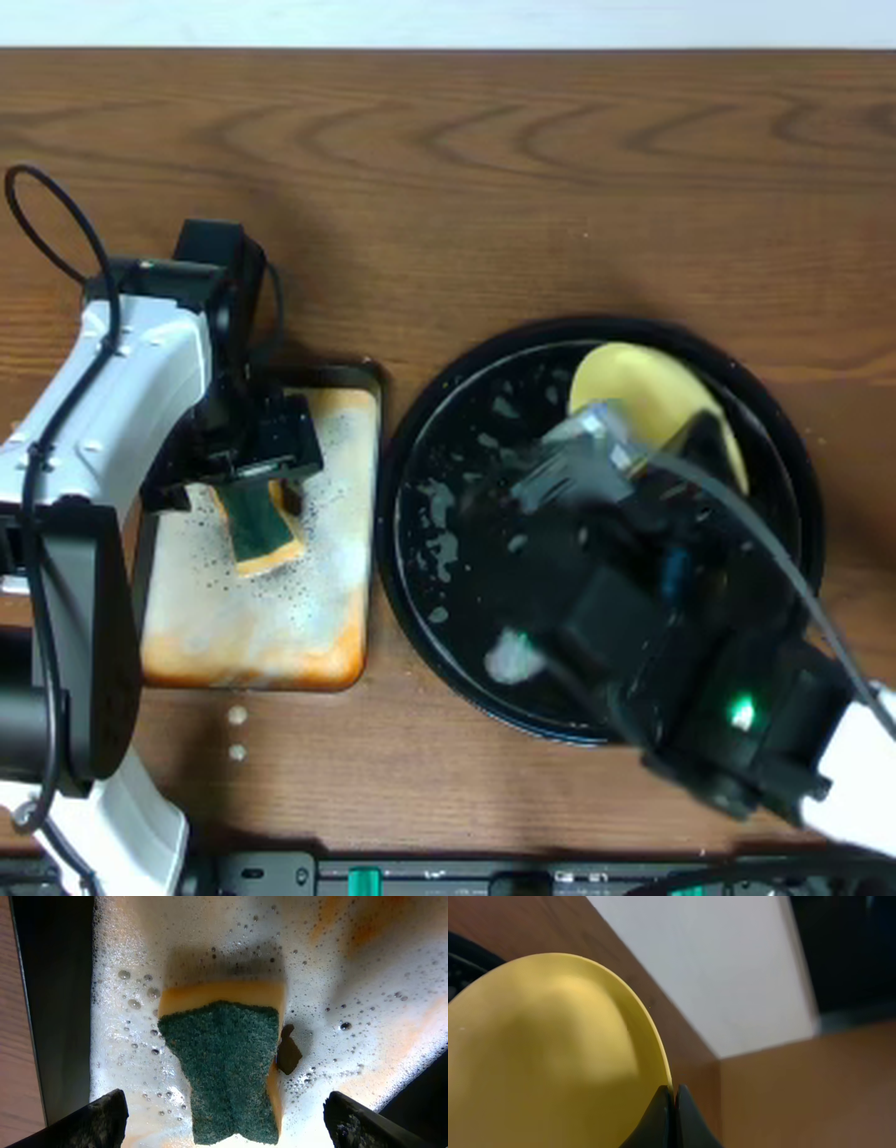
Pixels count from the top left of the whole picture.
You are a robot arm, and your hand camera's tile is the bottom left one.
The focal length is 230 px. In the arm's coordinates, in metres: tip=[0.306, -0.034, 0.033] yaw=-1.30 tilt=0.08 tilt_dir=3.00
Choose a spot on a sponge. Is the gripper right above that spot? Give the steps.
Sponge: pixel (220, 1053)
Going straight down, the gripper lands at: (223, 1088)
Error right in the picture ≈ -0.001 m
Error up in the picture ≈ 0.019 m
Picture right, in the arm's axes = (cos(yaw), sin(yaw)) = (cos(-1.30), sin(-1.30)) = (0.267, -0.964)
Picture up, in the arm's axes = (-sin(yaw), cos(yaw)) = (0.964, 0.267)
Move = error right × picture right + error up × picture up = -0.001 × (0.267, -0.964) + 0.019 × (0.964, 0.267) = (0.018, 0.006) m
Goal = tip + move = (0.306, -0.034) + (0.018, 0.006) = (0.324, -0.028) m
Distance to move = √(0.018² + 0.006²) = 0.019 m
Lined up (within 0.02 m)? 0.019 < 0.02, so yes
